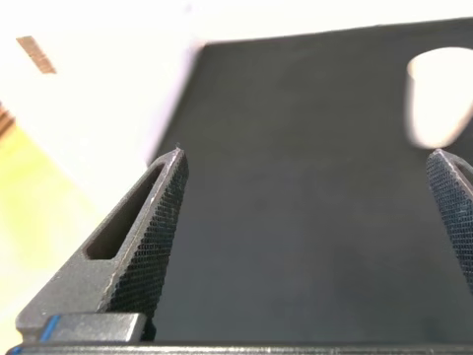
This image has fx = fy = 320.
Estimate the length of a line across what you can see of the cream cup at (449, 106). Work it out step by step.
Real span: about 11.8 cm
Edges: (448, 145), (452, 46)
Apparent span = sqrt((452 - 448)^2 + (145 - 46)^2) = 99 px
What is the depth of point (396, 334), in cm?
28.4
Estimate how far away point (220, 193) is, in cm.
42.4
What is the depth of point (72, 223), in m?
0.448
